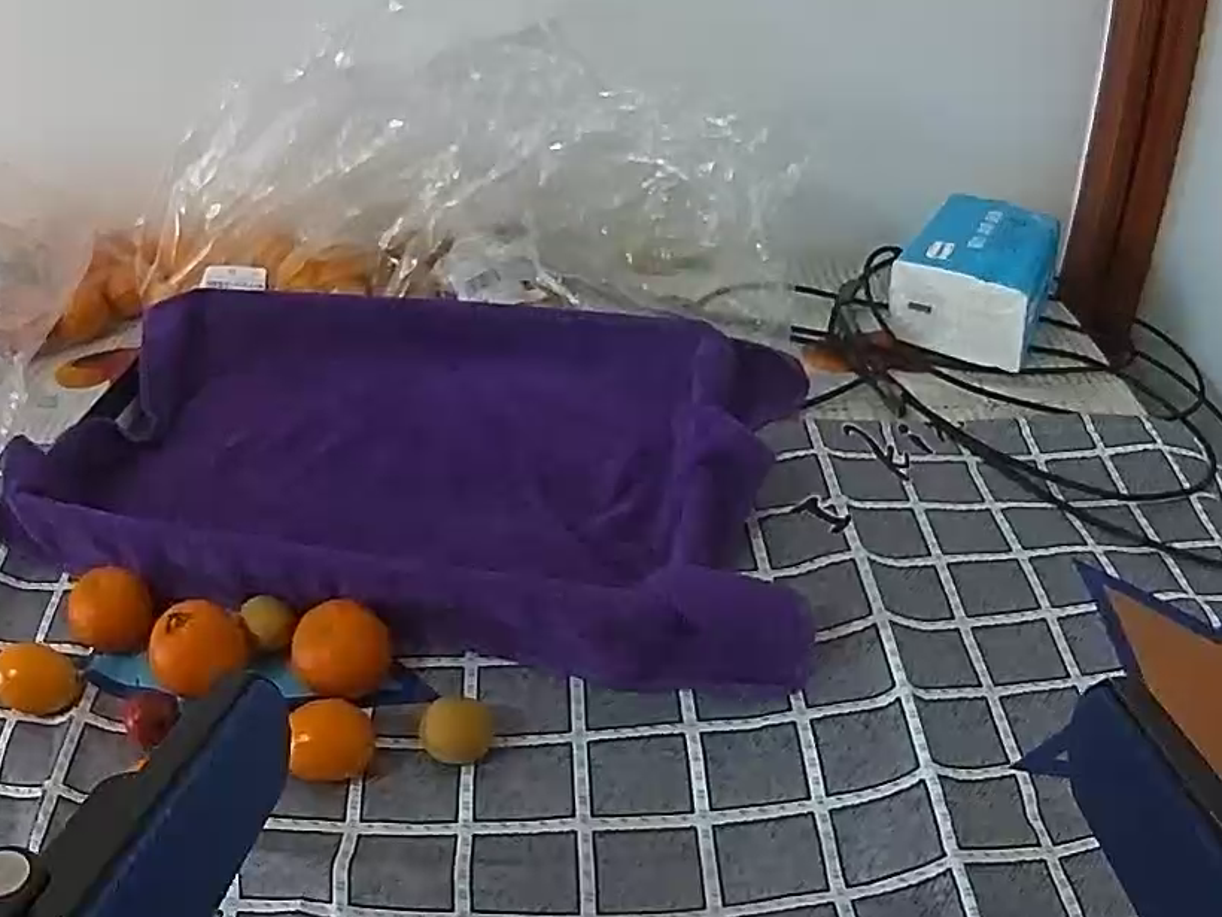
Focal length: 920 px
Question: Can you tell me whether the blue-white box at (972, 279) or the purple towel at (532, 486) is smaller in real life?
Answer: blue-white box

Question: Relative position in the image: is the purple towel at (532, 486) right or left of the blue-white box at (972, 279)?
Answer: left

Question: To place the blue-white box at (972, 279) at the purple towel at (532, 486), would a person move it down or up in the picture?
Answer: down

